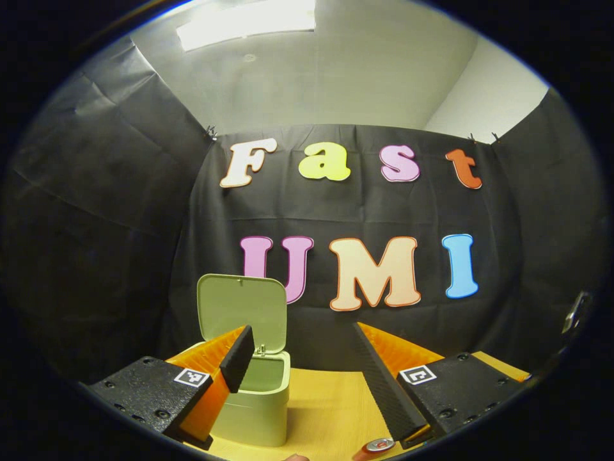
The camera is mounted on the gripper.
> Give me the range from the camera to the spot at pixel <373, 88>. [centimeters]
It's roughly 155.4 centimeters from the lens.
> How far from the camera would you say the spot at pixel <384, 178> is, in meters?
0.830 meters from the camera.
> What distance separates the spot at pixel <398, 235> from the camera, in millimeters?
749 millimeters or so.
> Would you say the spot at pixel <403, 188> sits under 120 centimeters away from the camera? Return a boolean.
True
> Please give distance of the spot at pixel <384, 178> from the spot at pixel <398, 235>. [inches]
About 11.4 inches.
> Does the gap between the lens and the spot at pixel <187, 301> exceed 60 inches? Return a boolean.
False
